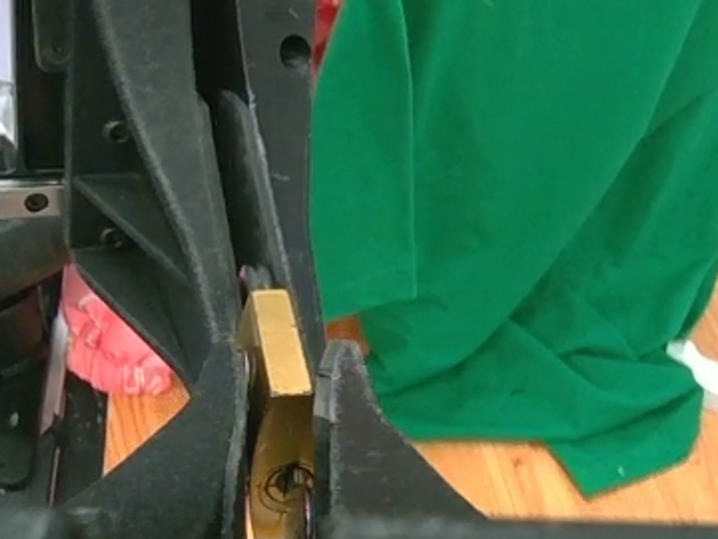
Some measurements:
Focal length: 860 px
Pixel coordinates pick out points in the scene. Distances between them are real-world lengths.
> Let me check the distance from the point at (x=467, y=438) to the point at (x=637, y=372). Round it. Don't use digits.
Twelve centimetres
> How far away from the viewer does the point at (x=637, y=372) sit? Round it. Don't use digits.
Fifty-eight centimetres
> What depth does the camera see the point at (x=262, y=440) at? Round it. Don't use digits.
Ten centimetres
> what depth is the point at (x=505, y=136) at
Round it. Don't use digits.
Forty-seven centimetres
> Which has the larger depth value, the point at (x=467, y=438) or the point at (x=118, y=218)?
The point at (x=467, y=438)
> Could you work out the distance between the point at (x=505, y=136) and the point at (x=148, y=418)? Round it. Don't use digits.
Twenty-seven centimetres
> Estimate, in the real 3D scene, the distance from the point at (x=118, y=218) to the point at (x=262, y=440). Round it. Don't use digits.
Eleven centimetres
